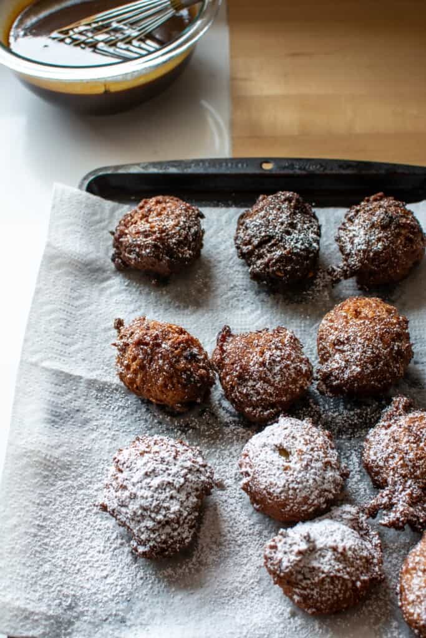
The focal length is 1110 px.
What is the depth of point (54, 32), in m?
0.69
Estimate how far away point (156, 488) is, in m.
0.52
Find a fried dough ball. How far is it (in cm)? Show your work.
Position in the image: (157, 494)
Endpoints: (153, 557), (161, 436)
Apparent size = sqrt((161 - 153)**2 + (557 - 436)**2) = 121 px
Real size ~ 5.7 cm
Depth = focal length * real size / apparent size = 1110 * 5.7 / 121 = 52.3 cm
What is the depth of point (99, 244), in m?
0.64
